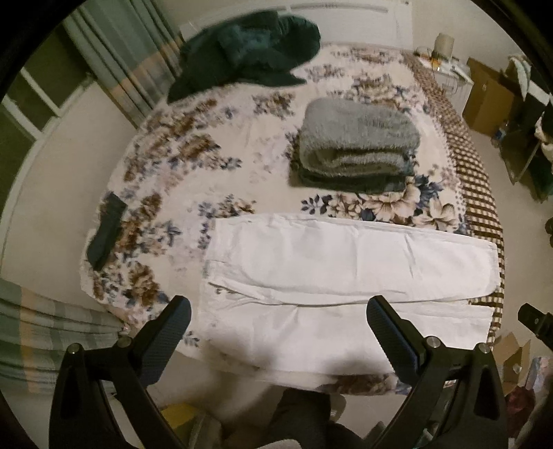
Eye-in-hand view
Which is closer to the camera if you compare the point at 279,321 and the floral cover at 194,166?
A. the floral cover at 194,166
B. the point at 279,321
B. the point at 279,321
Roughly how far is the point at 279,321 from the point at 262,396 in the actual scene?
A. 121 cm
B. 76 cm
B. 76 cm
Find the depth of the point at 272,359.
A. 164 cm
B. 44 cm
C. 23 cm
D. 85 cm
B. 44 cm
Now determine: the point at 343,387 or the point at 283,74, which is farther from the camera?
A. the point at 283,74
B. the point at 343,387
A. the point at 283,74
